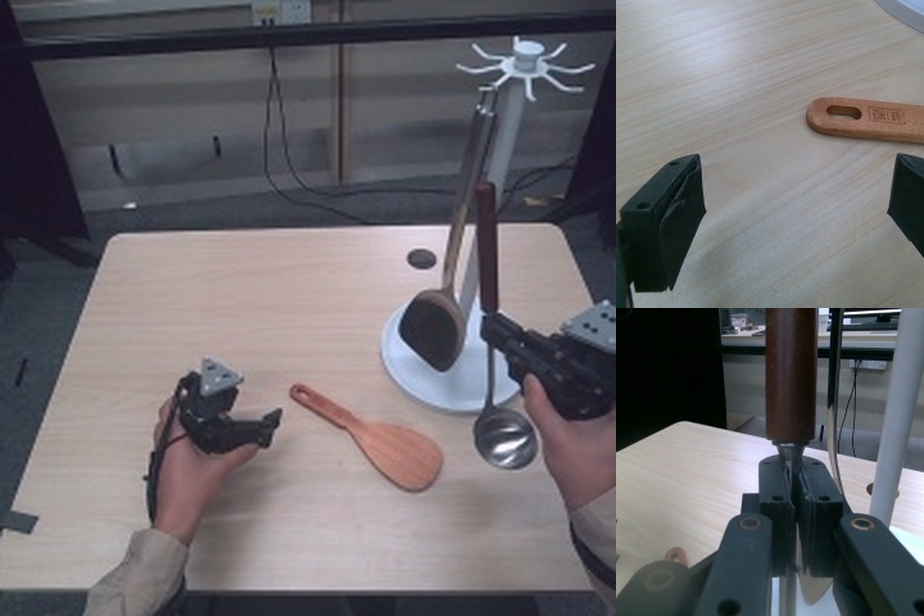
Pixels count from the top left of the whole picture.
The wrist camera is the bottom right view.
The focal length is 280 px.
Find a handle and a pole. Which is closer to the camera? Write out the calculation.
Handle: at (791, 371), depth ≈ 9.3 cm
Pole: at (902, 404), depth ≈ 18.2 cm
Compare the depths: 9.3 < 18.2
Answer: handle
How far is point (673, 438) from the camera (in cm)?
66.7
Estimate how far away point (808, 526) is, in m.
0.08
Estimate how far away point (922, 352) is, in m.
0.17
